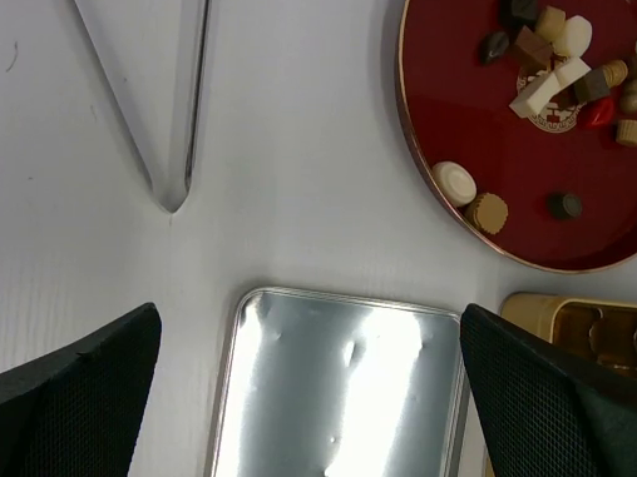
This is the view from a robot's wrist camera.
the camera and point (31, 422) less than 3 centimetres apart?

nope

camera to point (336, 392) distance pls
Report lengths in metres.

approx. 0.345 metres

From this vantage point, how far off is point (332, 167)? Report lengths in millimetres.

approx. 353 millimetres

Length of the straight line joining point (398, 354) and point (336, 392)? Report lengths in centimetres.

approx. 5.4 centimetres

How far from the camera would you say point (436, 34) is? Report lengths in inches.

approx. 15.0 inches

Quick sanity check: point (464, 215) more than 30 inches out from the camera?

nope

